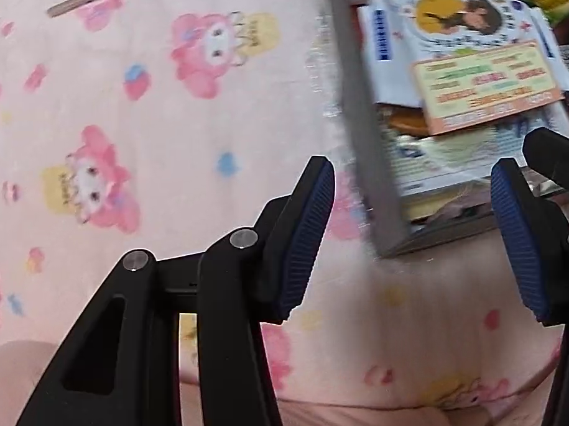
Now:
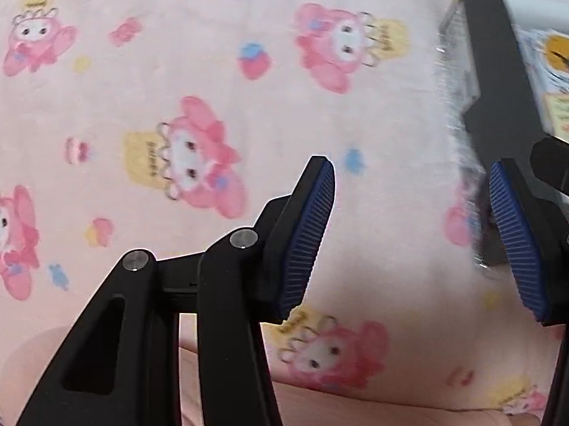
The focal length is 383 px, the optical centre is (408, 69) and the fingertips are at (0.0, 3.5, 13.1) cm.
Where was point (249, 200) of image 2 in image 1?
[142, 214]
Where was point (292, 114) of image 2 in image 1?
[169, 127]
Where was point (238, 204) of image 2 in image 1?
[133, 219]
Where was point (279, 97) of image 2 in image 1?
[157, 112]
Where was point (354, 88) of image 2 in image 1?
[224, 91]
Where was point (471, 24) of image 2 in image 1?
[332, 1]
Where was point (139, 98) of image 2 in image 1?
[50, 136]
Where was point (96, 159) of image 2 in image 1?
[25, 197]
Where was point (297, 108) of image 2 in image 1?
[173, 120]
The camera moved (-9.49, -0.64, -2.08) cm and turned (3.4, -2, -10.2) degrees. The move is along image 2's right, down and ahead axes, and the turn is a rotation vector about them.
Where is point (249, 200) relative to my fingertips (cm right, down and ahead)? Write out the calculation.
Match in image 1: (142, 214)
Lens distortion: too large to triangulate
Estimated depth ≈ 23.8 cm
Right of the camera ≈ -11.0 cm
Down from the camera ≈ 9.1 cm
From the fingertips = (right, down, depth) − fingertips = (-11.0, 9.1, 23.8) − (0.0, 3.5, 13.1) = (-11.0, 5.6, 10.7) cm
Between the fingers? no
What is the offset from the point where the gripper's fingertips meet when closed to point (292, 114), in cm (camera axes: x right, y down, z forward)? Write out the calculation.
Match in image 1: (169, 127)
Lens distortion: too large to triangulate
Estimated depth ≈ 27.8 cm
Right of the camera ≈ -8.8 cm
Down from the camera ≈ 3.4 cm
From the fingertips = (right, down, depth) − fingertips = (-8.8, 3.4, 27.8) − (0.0, 3.5, 13.1) = (-8.8, -0.1, 14.7) cm
Between the fingers? no
